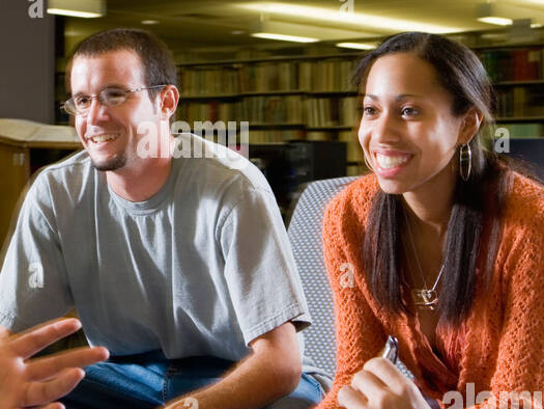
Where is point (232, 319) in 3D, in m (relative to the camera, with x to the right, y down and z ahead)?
(-0.05, 0.15, 1.61)

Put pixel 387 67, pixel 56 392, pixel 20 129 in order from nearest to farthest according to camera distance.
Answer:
pixel 56 392 < pixel 387 67 < pixel 20 129

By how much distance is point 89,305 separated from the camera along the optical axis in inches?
66.2

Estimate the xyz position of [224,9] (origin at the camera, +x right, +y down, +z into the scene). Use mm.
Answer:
(-432, -1753, 10756)

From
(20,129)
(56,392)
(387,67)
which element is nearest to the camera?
(56,392)

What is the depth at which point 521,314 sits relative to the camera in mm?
1414

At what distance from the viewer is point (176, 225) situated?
165 centimetres

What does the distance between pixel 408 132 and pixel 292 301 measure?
26 centimetres

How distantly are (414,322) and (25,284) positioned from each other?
0.55 m

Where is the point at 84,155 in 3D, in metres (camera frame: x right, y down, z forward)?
(-0.28, -0.07, 1.74)

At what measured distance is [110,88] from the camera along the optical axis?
66.8 inches

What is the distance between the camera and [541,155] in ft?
13.2

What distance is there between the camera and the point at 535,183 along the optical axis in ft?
5.06

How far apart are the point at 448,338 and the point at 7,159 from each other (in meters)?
2.95

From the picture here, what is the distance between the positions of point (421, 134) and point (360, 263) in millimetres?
183

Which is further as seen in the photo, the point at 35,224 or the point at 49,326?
the point at 35,224

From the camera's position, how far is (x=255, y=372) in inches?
58.6

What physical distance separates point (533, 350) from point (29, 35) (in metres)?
3.31

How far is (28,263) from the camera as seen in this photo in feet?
5.55

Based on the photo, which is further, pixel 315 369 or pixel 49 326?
pixel 315 369

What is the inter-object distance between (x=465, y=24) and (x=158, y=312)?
34.5 ft

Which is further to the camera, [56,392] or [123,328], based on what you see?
[123,328]

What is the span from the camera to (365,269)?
5.07 feet
